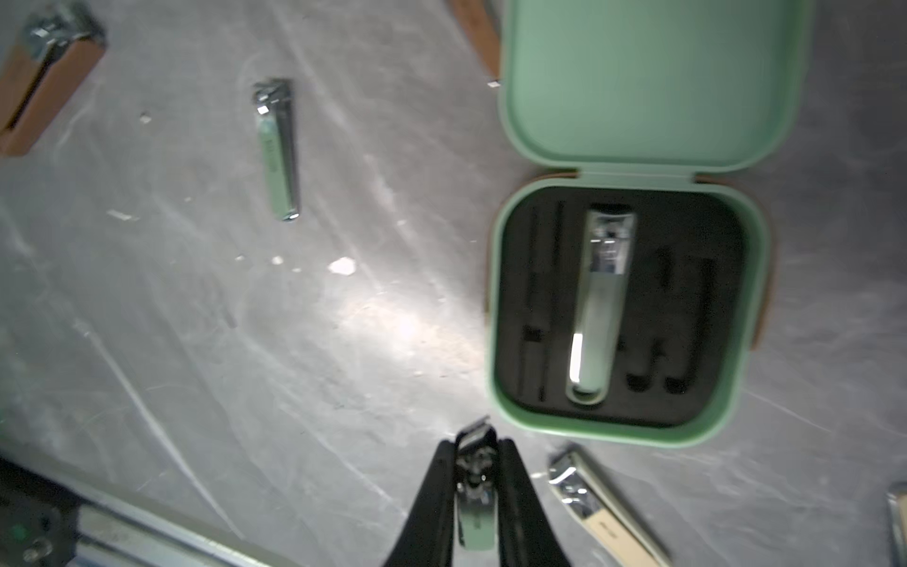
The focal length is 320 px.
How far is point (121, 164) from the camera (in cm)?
16.7
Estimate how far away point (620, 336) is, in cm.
14.3
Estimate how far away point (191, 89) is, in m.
0.155
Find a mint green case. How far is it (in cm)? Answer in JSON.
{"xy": [650, 93], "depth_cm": 13.0}
